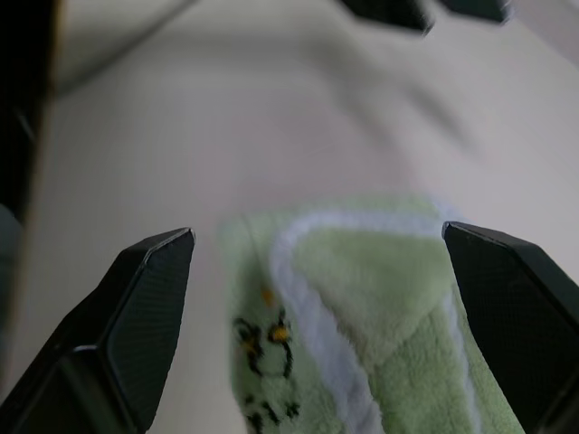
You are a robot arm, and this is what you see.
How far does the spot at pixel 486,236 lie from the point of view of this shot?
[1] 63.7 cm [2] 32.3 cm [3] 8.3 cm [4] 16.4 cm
3
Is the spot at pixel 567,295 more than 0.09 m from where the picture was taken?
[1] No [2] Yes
1
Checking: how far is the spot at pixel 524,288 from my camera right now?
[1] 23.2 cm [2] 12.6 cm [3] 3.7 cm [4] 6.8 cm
4
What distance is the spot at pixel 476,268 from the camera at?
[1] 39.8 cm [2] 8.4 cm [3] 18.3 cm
2
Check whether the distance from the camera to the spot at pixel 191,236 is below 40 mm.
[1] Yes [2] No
2
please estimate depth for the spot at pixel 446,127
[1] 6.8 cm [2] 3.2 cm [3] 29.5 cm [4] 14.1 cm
3
